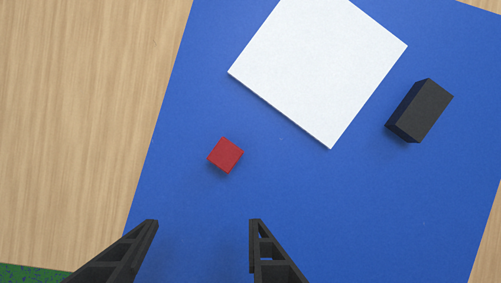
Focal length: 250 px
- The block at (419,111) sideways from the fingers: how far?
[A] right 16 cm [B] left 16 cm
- A
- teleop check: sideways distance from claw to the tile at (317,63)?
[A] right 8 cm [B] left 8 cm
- A
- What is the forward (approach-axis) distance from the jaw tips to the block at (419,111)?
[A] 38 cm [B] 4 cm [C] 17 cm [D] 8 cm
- D
